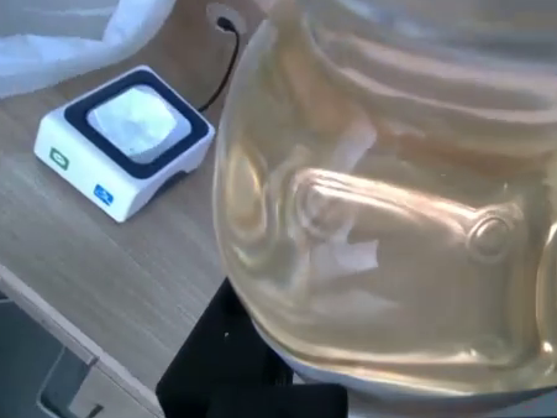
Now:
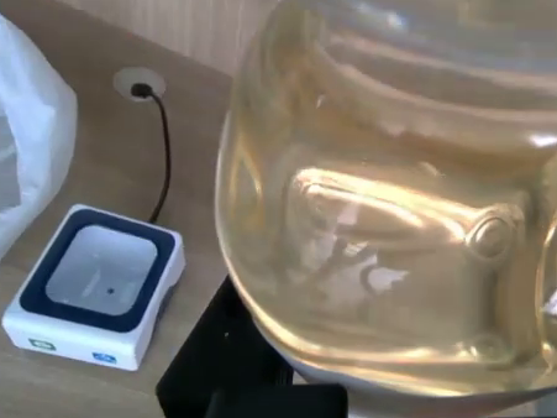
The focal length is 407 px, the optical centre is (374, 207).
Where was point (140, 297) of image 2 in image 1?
[159, 159]
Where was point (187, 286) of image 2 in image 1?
[193, 182]
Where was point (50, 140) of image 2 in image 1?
[148, 10]
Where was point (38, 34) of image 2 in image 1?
out of view
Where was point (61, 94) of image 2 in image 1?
out of view
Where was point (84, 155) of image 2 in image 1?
[159, 45]
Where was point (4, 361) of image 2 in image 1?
[18, 161]
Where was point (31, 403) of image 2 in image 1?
[22, 204]
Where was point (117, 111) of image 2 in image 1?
[200, 29]
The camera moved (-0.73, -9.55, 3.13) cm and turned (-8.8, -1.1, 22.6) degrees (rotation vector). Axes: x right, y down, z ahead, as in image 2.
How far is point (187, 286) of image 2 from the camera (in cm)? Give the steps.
Same point in image 1: (193, 182)
Lens distortion: small
Corrected for the turn = (193, 182) rotated by (8.8, 1.1, -22.6) degrees = (193, 191)
Shift in y = 191 − 286 = -95 px
Pixels from centre = 191 − 207 = -16 px
Depth = (focal length × move down − pixels from centre × move ahead) / shift = (407 × (-9.55) − (-16) × 3.13) / (-95) = (-3886.85 − (-50.08)) / (-95) = -3836.77 / (-95) = 40.4 cm
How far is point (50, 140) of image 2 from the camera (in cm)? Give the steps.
Same point in image 1: (148, 10)
Lens distortion: small
Corrected for the turn = (148, 10) rotated by (8.8, 1.1, -22.6) degrees = (68, 42)
Shift in y = 42 − 140 = -98 px
Pixels from centre = 42 − 207 = -165 px
Depth = (focal length × move down − pixels from centre × move ahead) / shift = (407 × (-9.55) − (-165) × 3.13) / (-98) = (-3886.85 − (-516.45)) / (-98) = -3370.4 / (-98) = 34.4 cm
